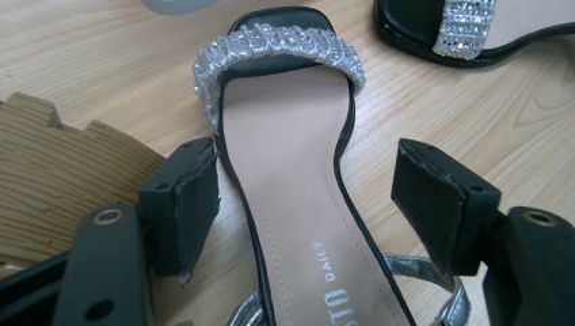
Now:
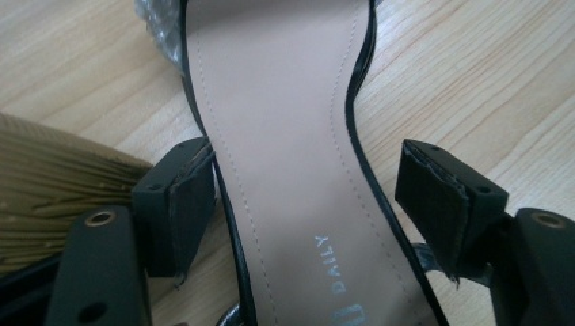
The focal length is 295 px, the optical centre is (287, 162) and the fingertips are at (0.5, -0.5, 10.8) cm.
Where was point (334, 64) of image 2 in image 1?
[325, 133]
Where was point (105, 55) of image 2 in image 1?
[158, 118]
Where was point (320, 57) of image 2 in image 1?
[316, 128]
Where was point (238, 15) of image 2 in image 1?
[259, 97]
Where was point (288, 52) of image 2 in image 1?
[293, 123]
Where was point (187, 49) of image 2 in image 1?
[223, 117]
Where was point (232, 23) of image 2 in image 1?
[255, 102]
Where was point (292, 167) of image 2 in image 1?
[296, 198]
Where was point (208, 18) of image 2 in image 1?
[238, 98]
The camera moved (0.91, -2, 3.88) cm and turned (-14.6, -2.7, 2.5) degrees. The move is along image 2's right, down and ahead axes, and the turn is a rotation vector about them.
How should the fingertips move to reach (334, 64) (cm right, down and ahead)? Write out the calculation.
In image 1: (325, 133)
Lens distortion: small
Corrected for the turn = (325, 133) rotated by (14.6, 2.7, -2.5) degrees = (339, 51)
Disparity in y = 51 − 64 = -13 px
Pixels from centre = 51 − 162 = -111 px
Depth = (focal length × move down − pixels from centre × move ahead) ÷ disparity = (295 × (-2) − (-111) × 3.88) ÷ (-13) = (-590 − (-430.68)) ÷ (-13) = -159.32 ÷ (-13) = 12.3 cm
Right of the camera = (x − centre x) × depth ÷ focal length = (334 − 287) × 12.3 ÷ 295 = 2.0 cm
Down from the camera = (y − centre y) × depth ÷ focal length = (64 − 162) × 12.3 ÷ 295 = -4.1 cm
Offset = (right, down, depth) − fingertips = (2.0, -4.1, 12.3) − (0.5, -0.5, 10.8) = (1.5, -3.6, 1.5) cm
Would the fingertips close on that exact spot? no
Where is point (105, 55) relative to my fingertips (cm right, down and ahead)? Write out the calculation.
In image 1: (158, 118)
Lens distortion: small
Corrected for the turn = (158, 118) rotated by (14.6, 2.7, -2.5) degrees = (162, 44)
Disparity in x = 162 − 105 = 57 px
Pixels from centre = 162 − 287 = -125 px
Depth = (focal length × move right − pixels from centre × move ahead) ÷ disparity = (295 × 0.91 − (-125) × 3.88) ÷ 57 = (268.45 − (-485)) ÷ 57 = 753.45 ÷ 57 = 13.2 cm
Right of the camera = (x − centre x) × depth ÷ focal length = (105 − 287) × 13.2 ÷ 295 = -8.1 cm
Down from the camera = (y − centre y) × depth ÷ focal length = (55 − 162) × 13.2 ÷ 295 = -4.8 cm
Offset = (right, down, depth) − fingertips = (-8.1, -4.8, 13.2) − (0.5, -0.5, 10.8) = (-8.6, -4.3, 2.4) cm
Would the fingertips close on that exact spot? no
